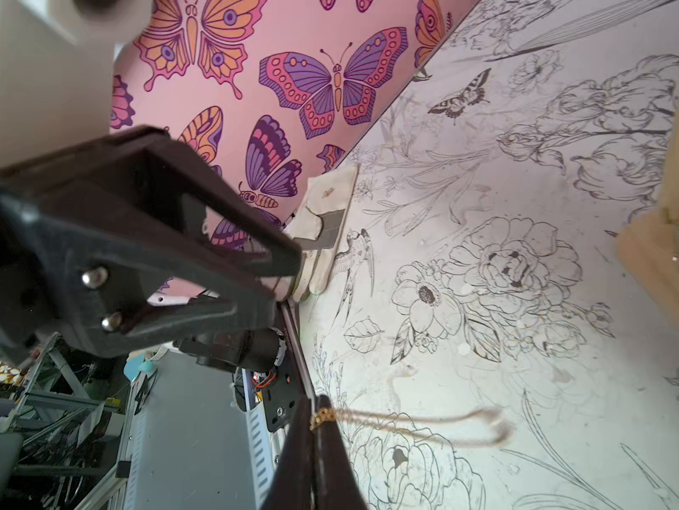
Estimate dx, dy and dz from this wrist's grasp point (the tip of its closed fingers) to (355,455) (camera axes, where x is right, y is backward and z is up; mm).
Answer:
(25, -214, -149)

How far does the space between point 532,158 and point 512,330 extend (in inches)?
7.04

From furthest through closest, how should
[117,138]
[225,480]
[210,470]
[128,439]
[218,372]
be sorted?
[128,439]
[218,372]
[210,470]
[225,480]
[117,138]

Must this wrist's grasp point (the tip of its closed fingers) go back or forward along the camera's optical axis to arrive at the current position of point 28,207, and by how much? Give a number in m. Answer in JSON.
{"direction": "back", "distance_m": 0.021}

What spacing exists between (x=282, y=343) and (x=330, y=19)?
1.736 ft

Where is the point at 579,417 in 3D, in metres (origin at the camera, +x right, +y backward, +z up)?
(0.171, -0.226, -0.109)

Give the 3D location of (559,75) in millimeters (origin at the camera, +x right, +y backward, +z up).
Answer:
(252, -355, 194)

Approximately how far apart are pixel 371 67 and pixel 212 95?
12.50 inches

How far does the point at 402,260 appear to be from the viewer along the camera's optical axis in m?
0.38

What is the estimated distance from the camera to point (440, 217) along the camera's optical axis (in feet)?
1.22

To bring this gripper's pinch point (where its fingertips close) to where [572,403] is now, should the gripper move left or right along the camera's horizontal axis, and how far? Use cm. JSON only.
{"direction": "right", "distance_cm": 18.0}

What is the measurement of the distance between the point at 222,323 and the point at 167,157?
0.06 metres

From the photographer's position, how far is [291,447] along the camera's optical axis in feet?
0.24

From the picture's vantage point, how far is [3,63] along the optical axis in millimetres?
71

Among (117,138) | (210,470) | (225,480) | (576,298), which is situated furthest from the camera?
(210,470)

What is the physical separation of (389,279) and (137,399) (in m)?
0.74

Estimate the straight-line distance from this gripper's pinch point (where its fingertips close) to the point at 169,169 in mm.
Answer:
99

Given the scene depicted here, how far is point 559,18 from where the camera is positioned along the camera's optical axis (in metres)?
0.39

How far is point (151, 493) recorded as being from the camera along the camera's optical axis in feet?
1.63

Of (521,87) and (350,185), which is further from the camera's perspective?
(350,185)

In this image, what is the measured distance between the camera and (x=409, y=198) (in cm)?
42.0

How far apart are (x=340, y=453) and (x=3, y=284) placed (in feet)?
0.37

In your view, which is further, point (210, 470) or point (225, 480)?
point (210, 470)

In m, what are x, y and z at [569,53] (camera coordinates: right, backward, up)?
(0.266, -0.358, 0.220)

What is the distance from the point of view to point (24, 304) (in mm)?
88

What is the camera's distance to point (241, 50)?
478 millimetres
